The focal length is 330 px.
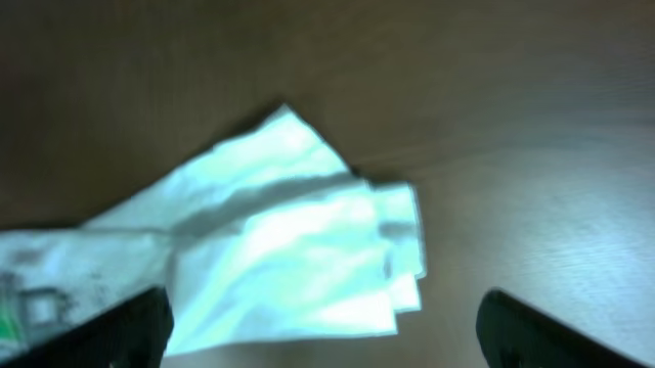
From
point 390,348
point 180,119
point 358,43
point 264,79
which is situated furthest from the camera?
point 390,348

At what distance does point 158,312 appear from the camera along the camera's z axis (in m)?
0.087

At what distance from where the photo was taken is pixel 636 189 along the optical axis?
8.03 inches

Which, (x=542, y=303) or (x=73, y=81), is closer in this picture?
(x=542, y=303)

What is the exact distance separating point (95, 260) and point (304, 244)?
207 mm

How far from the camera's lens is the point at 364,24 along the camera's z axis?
206mm

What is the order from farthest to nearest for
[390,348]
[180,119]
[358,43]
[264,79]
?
1. [390,348]
2. [180,119]
3. [264,79]
4. [358,43]

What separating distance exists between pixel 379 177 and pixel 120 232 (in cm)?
23.9

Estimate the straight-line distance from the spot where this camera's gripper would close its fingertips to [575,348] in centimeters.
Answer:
5.8

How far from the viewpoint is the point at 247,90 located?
0.236m

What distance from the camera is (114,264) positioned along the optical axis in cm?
30.7

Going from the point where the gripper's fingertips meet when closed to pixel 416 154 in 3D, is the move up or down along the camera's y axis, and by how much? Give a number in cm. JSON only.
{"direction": "up", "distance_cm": 5.4}

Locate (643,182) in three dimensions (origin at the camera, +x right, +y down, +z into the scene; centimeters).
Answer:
(19.6, 0.0, 20.2)

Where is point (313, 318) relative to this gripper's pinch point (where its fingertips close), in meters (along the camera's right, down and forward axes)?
(-0.009, 0.083, 0.193)

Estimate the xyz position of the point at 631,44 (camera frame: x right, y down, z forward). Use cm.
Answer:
(16.9, -7.6, 18.1)

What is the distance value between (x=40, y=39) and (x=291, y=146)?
218mm

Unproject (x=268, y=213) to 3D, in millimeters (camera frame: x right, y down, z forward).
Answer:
(-43, 23, 257)

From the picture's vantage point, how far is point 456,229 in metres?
0.237

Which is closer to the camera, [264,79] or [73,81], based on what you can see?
[264,79]

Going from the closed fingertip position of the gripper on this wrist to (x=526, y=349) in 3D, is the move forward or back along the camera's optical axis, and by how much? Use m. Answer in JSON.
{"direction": "back", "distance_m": 0.021}

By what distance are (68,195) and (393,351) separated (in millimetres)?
327

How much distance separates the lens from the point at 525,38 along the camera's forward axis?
0.624 feet

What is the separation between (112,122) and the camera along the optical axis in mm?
269

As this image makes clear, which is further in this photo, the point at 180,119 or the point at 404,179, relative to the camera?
the point at 180,119

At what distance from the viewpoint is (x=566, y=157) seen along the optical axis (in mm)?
206

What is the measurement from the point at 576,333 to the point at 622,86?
0.626 ft

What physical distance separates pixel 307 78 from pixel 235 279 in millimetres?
175
